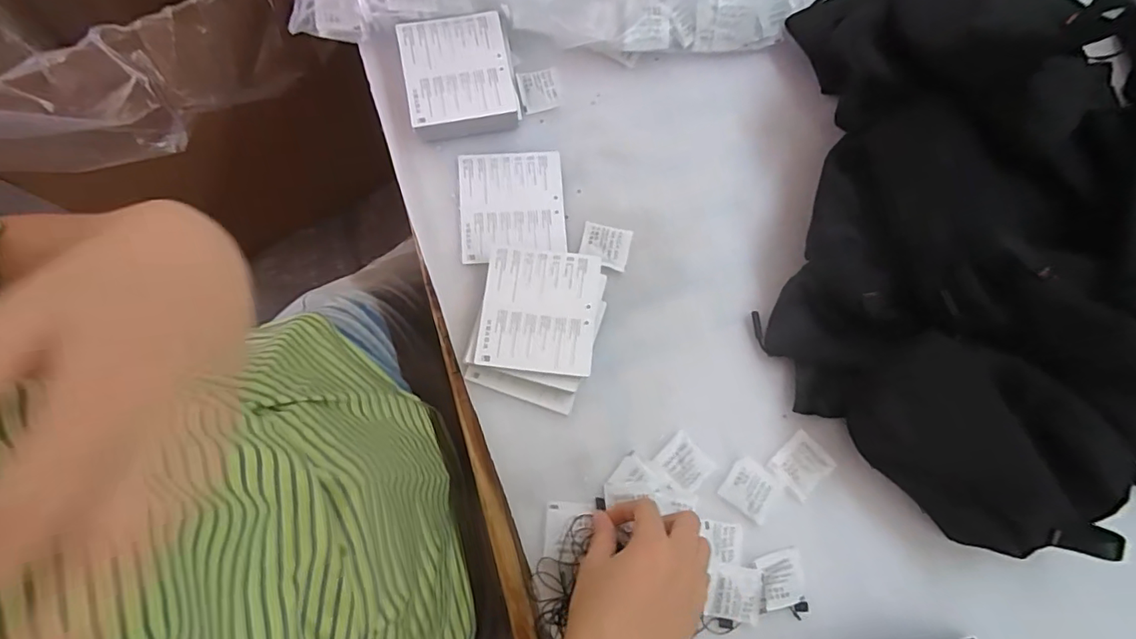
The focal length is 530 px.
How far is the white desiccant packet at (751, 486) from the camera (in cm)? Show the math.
Endpoints: (728, 471), (771, 504)
Actual size ≈ 4.2 cm
Apparent size = √((771 - 728)² + (504 - 471)²) = 54 px
Distance from the camera = focal length × actual size / apparent size = 530 × 4.2 / 54 = 41.2 cm
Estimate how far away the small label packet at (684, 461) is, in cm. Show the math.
Endpoints: (665, 444), (704, 480)
Actual size ≈ 4.2 cm
Apparent size = √((704 - 665)² + (480 - 444)²) = 53 px
Distance from the camera = focal length × actual size / apparent size = 530 × 4.2 / 53 = 42.0 cm
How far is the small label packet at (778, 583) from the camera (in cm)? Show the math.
Endpoints: (774, 551), (789, 607)
Actual size ≈ 4.4 cm
Apparent size = √((789 - 774)² + (607 - 551)²) = 58 px
Distance from the camera = focal length × actual size / apparent size = 530 × 4.4 / 58 = 40.2 cm
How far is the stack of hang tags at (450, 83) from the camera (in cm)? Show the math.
Endpoints: (449, 17), (469, 135)
Actual size ≈ 10.7 cm
Apparent size = √((469 - 449)² + (135 - 17)²) = 120 px
Distance from the camera = focal length × actual size / apparent size = 530 × 10.7 / 120 = 47.3 cm
